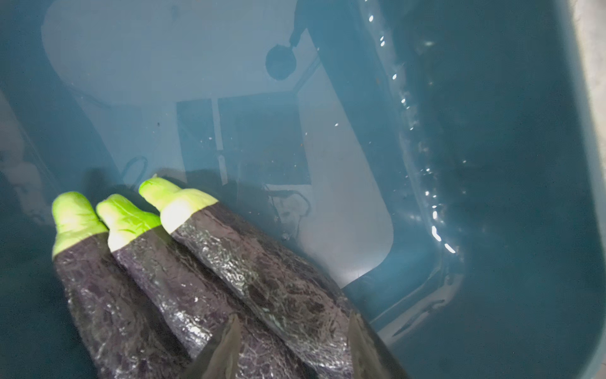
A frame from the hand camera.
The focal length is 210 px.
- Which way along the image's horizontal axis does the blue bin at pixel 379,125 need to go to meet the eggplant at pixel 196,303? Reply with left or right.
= left
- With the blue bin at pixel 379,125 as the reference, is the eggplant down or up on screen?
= down
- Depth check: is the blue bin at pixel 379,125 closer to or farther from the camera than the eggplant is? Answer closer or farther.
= farther
